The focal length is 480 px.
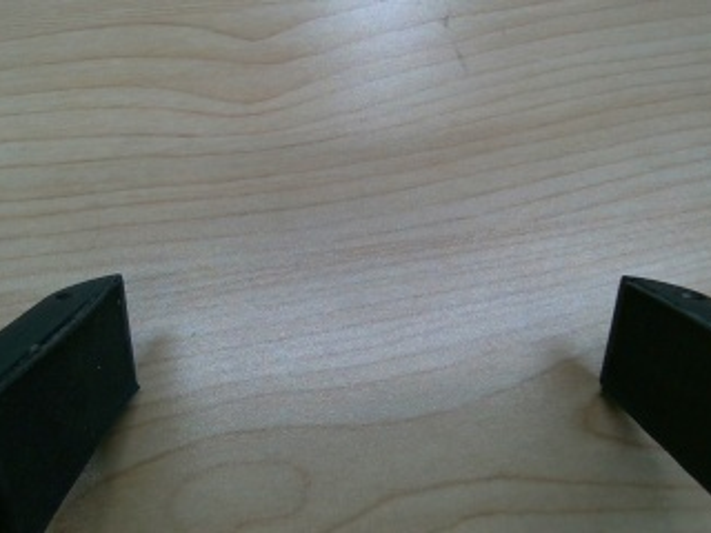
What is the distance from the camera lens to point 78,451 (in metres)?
0.067

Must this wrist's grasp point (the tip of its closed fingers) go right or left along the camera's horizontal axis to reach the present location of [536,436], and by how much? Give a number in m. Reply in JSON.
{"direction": "right", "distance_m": 0.033}

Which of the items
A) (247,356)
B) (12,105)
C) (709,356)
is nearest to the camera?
(709,356)

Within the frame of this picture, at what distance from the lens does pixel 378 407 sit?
9.7cm

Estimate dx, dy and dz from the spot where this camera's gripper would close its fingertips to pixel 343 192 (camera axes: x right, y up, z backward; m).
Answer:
(-0.005, 0.026, -0.006)

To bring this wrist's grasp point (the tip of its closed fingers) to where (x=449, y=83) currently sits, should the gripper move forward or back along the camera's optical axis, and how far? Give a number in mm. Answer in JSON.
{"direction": "forward", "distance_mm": 23}

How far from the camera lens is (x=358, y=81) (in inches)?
5.33

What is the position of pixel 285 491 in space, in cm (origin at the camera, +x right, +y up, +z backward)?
(-1.3, -4.2, -8.9)

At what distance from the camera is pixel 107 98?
12.8 cm

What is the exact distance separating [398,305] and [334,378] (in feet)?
0.071

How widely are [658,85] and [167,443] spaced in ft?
0.514

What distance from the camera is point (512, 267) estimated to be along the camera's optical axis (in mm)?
113

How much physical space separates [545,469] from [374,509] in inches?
1.33

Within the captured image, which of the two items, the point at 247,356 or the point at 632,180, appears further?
the point at 632,180

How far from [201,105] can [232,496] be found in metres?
0.097

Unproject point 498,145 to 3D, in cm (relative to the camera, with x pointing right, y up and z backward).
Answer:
(3.7, 3.2, -12.8)

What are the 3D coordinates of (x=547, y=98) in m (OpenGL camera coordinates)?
(0.053, 0.046, -0.136)

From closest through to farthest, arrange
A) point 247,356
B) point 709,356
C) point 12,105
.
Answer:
point 709,356 < point 247,356 < point 12,105

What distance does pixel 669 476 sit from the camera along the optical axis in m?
0.095

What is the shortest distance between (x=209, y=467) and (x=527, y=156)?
0.105 meters

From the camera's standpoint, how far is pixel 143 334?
0.101 m

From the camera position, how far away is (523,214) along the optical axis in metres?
0.120

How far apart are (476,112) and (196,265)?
8.4cm

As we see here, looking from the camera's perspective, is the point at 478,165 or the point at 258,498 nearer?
the point at 258,498

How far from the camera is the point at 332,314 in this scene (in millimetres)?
106

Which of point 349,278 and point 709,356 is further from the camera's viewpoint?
point 349,278

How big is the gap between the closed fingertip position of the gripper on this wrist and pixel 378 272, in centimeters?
0.8
